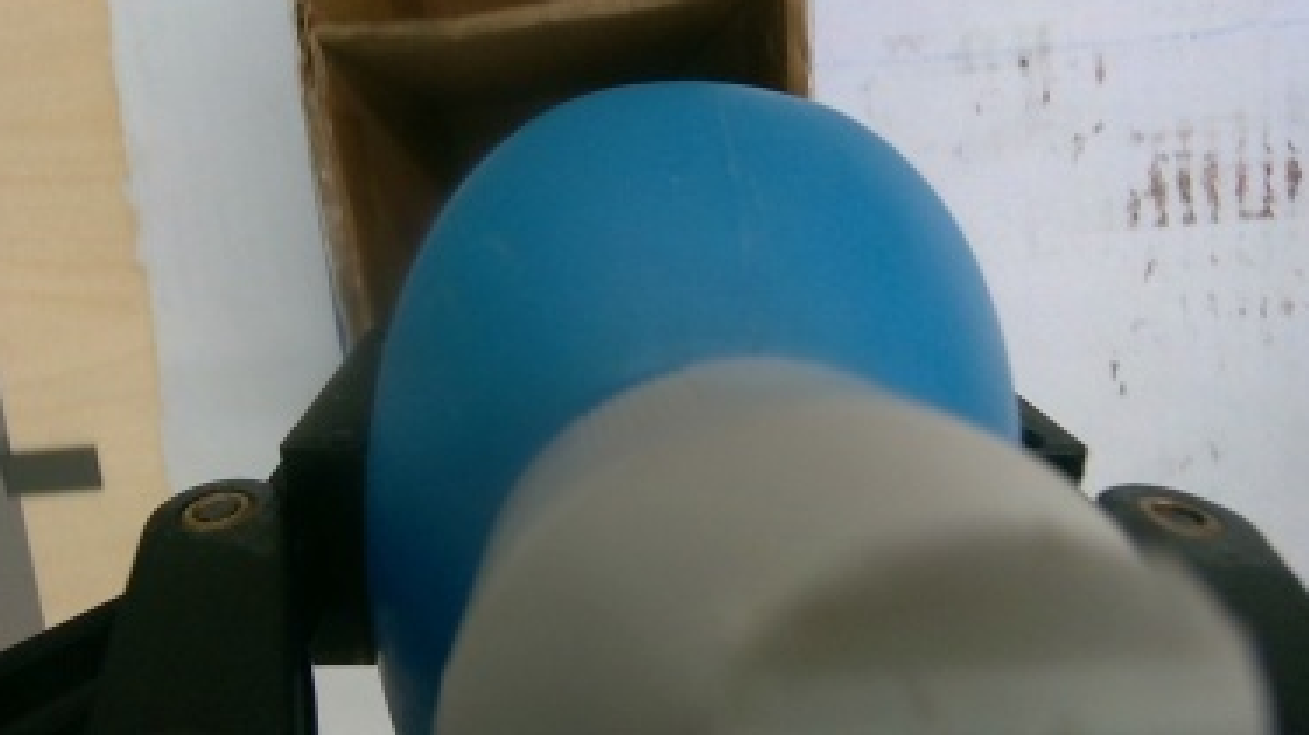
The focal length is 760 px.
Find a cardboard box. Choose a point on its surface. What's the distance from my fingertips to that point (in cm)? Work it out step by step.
Where the fingertips would meet: pixel (635, 367), depth ≈ 11.4 cm
Cardboard box: pixel (418, 43), depth ≈ 15.9 cm
Ahead = object depth - fingertip depth = 15.9 - 11.4 = 4.5 cm
Right of the fingertips ≈ -4.2 cm
Down from the fingertips ≈ -6.5 cm
Straight-line distance = √(ahead² + right² + down²) = √(4.5² + (-4.2)² + (-6.5)²) = 9.0 cm
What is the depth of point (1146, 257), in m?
0.32
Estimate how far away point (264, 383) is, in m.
0.34
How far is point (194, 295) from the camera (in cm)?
33.8
